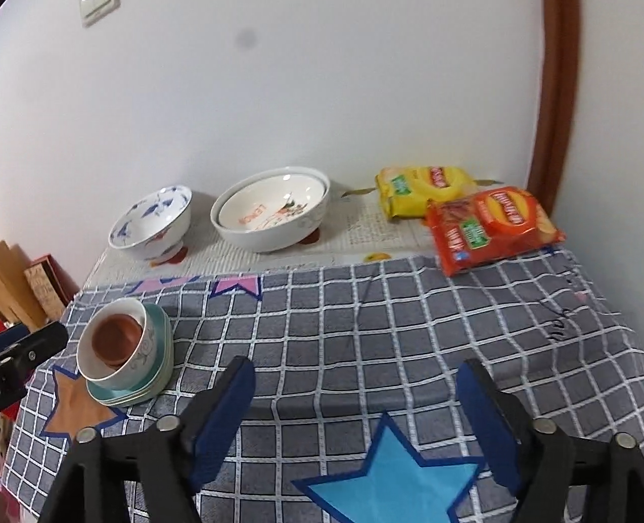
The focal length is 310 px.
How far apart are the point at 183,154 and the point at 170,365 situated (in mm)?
393

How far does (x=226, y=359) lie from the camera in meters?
0.343

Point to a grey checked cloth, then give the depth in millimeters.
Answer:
[401, 319], 346 millimeters

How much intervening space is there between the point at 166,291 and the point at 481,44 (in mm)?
658

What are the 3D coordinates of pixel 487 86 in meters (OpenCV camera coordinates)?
(0.287, -0.327, 0.442)

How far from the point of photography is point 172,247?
0.498m

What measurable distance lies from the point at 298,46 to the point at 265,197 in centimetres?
27.5

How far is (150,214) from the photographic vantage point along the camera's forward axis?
1.846ft

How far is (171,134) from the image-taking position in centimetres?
50.3

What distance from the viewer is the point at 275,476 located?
234mm

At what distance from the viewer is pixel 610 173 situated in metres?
0.335

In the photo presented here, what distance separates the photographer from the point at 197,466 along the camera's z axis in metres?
0.064

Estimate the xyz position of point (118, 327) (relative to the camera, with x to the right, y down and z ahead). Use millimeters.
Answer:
(-262, 78, 329)

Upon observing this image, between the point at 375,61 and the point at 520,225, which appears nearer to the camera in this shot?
the point at 520,225

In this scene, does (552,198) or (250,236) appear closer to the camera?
(250,236)

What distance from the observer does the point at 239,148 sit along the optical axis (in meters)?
0.531

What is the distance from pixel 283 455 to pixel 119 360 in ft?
0.709

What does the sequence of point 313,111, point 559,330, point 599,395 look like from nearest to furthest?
point 599,395, point 559,330, point 313,111
